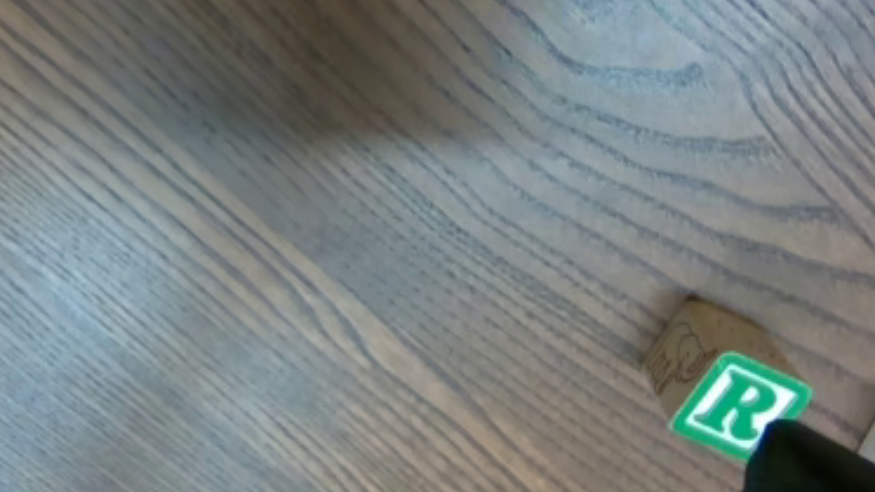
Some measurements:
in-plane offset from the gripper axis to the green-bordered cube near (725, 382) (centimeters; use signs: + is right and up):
[10.9, -6.8]
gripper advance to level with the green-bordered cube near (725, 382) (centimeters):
9.7
